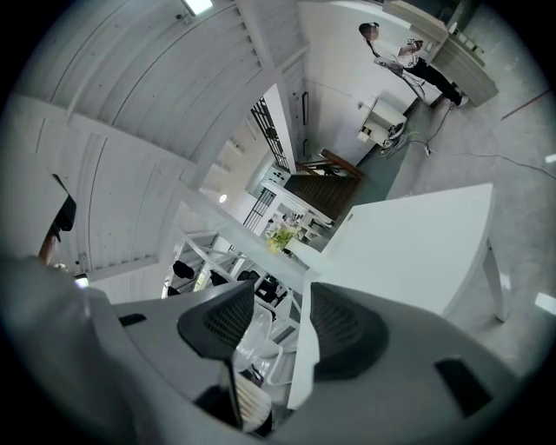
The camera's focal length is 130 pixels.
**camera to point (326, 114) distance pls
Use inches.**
124.9

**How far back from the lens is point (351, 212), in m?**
0.804

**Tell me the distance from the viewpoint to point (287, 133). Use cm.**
330.9

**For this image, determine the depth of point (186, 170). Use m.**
1.686

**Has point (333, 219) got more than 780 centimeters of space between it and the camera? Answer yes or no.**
No

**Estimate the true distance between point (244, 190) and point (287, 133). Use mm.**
3816

